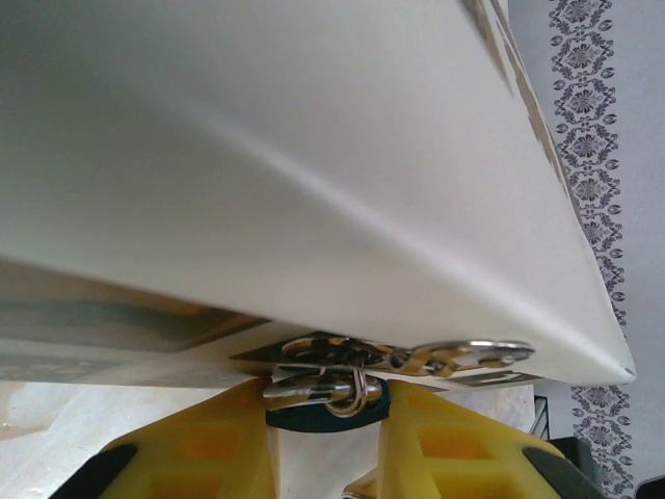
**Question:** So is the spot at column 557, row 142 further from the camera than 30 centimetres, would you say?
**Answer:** Yes

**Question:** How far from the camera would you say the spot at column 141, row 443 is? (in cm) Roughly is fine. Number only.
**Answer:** 6

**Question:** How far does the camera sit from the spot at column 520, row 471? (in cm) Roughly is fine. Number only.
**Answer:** 6

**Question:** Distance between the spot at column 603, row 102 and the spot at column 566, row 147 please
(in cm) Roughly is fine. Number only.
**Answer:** 7

